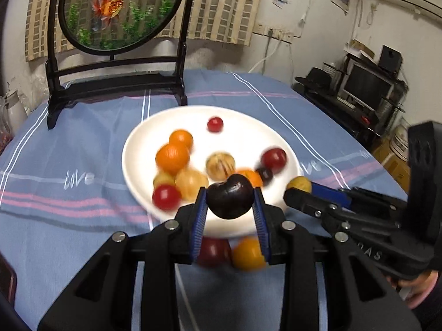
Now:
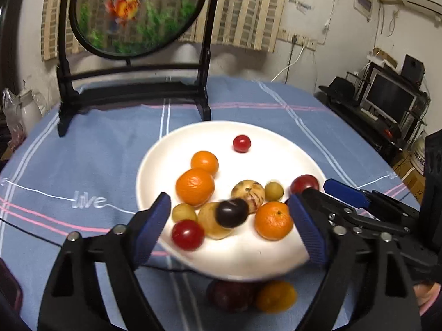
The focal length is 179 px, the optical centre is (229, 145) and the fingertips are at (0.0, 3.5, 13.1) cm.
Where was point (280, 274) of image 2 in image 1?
[252, 232]
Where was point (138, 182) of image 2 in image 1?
[124, 159]
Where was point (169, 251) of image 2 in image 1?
[149, 210]
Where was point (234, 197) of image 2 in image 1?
[207, 167]
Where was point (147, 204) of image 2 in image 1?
[132, 176]
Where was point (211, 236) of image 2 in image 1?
[187, 198]
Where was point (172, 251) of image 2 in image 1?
[152, 211]
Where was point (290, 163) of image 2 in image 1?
[260, 139]
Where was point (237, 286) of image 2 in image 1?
[214, 243]
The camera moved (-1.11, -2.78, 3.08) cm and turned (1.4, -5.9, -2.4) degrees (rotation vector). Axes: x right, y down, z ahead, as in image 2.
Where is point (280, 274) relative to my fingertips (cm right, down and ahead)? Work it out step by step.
Same point in image 1: (252, 232)
Lens distortion: too large to triangulate
Estimated depth ≈ 12.4 cm
Right of the camera ≈ 4.6 cm
Down from the camera ≈ 11.5 cm
Offset = (right, down, depth) - fingertips = (4.6, 11.5, 12.4) - (0.0, 3.5, 13.1) = (4.6, 8.0, -0.7) cm
If I closed now, would that point be between the fingertips? no
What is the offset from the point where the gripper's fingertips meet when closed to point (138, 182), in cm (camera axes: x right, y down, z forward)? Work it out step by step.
Same point in image 1: (124, 159)
Lens distortion: too large to triangulate
Estimated depth ≈ 17.8 cm
Right of the camera ≈ -10.0 cm
Down from the camera ≈ 4.1 cm
Offset = (right, down, depth) - fingertips = (-10.0, 4.1, 17.8) - (0.0, 3.5, 13.1) = (-10.0, 0.6, 4.7) cm
If I closed now, would that point be between the fingertips? no
